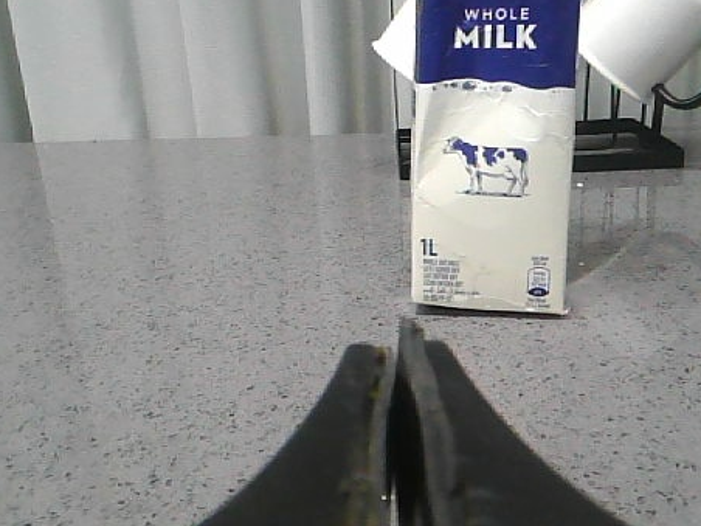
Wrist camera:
(1) How far away does the surface at x=55, y=351 sit from the point where this was shot, in cm? Roughly is fine.
Solution: The surface at x=55, y=351 sits about 37 cm away.
(2) How far away does the surface at x=380, y=495 sit from the point where this was shot, in cm? Roughly is fine.
Solution: The surface at x=380, y=495 sits about 8 cm away.
(3) How far away does the surface at x=684, y=218 sit from the point where this was shot, in cm? Roughly is fine.
Solution: The surface at x=684, y=218 sits about 48 cm away.
